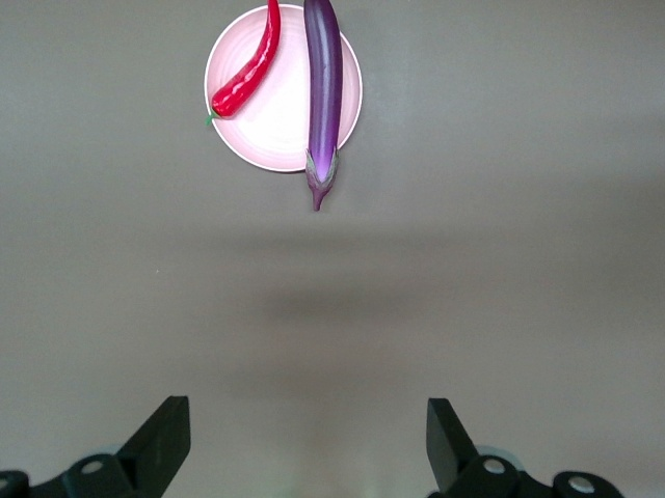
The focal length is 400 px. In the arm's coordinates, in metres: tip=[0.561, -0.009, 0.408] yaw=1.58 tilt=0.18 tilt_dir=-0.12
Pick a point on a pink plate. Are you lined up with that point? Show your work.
Pink plate: at (266, 134)
Going straight down, the gripper lands at: (334, 220)
Error right in the picture ≈ -0.087 m
Error up in the picture ≈ 0.117 m
Picture right, in the arm's axes = (cos(yaw), sin(yaw)) = (cos(1.58), sin(1.58)) = (-0.009, 1.000)
Picture up, in the arm's axes = (-sin(yaw), cos(yaw)) = (-1.000, -0.009)
Move = error right · picture right + error up · picture up = -0.087 · (-0.009, 1.000) + 0.117 · (-1.000, -0.009) = (-0.116, -0.088) m
Target = tip + move = (0.561, -0.009) + (-0.116, -0.088) = (0.445, -0.097) m
Length of the move = √((-0.116)² + (-0.088)²) = 0.146 m
Lined up (within 0.02 m)? 0.146 ≥ 0.02, so no
